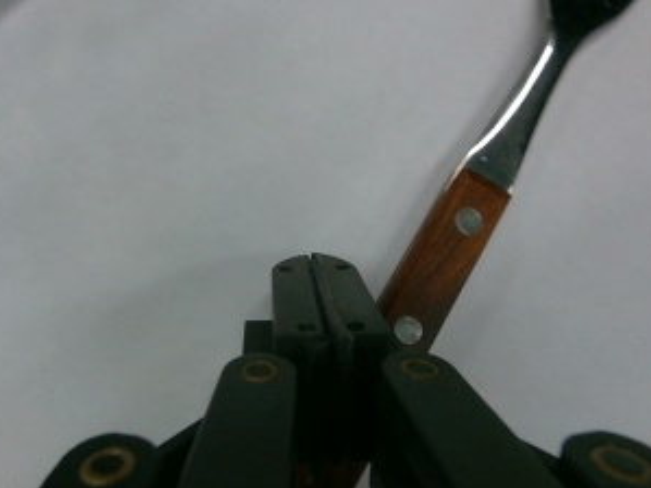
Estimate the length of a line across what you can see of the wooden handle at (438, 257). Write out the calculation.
Physical span ~ 1.4 cm
Opposite edges: (412, 243), (467, 274)
Apparent span = sqrt((467 - 412)**2 + (274 - 243)**2) = 63 px
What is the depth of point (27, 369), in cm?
11.3
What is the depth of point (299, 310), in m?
0.081
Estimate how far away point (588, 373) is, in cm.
11.1
